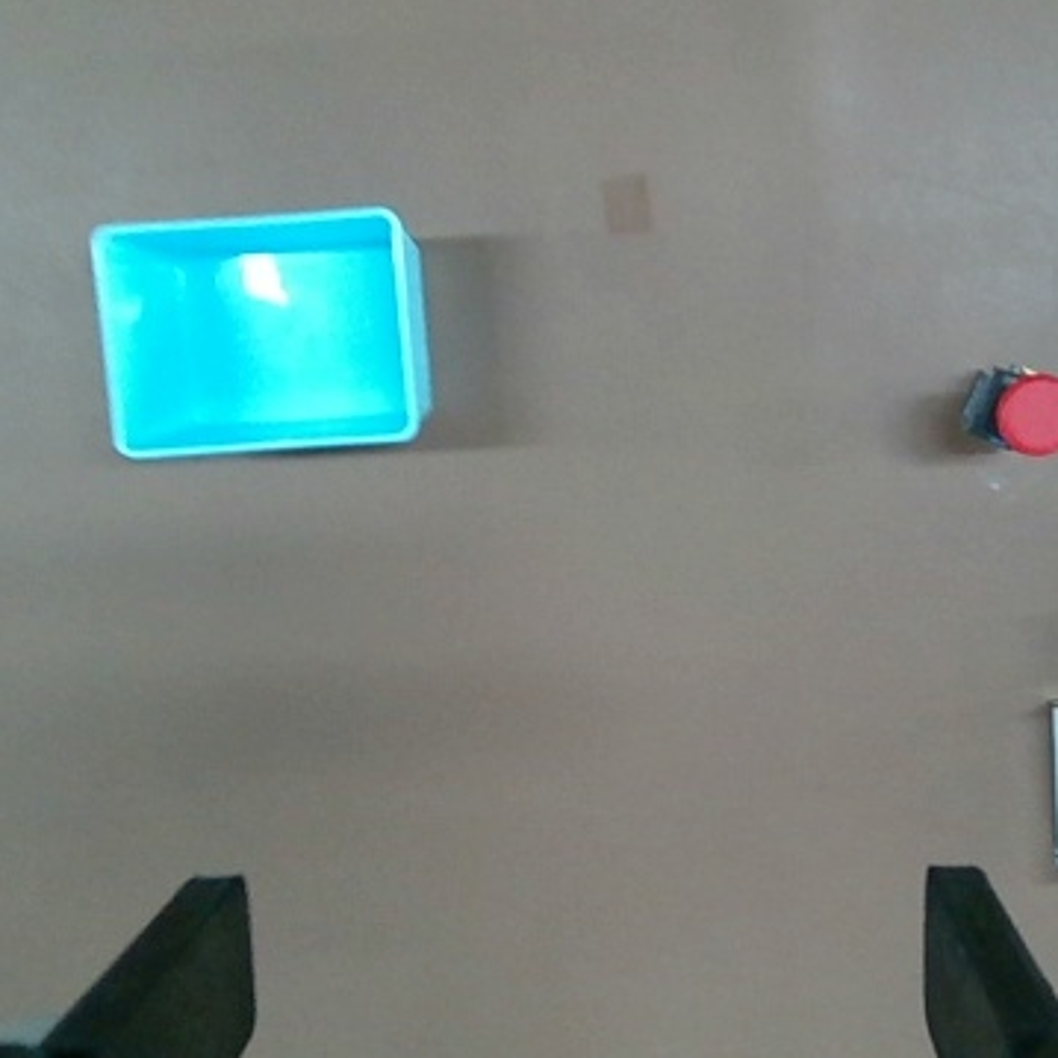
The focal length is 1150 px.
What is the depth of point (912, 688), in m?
0.620
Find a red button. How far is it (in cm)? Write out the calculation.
Pixel: (1041, 411)
Edge pixels: (1038, 372), (1038, 455)
Size in pixels = 455 − 372 = 83 px
Physical size ≈ 3.8 cm
Distance from the camera = focal length × physical size / size in pixels = 1150 × 3.8 / 83 = 52.7 cm
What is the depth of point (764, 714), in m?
0.621
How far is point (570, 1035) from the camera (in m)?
0.641
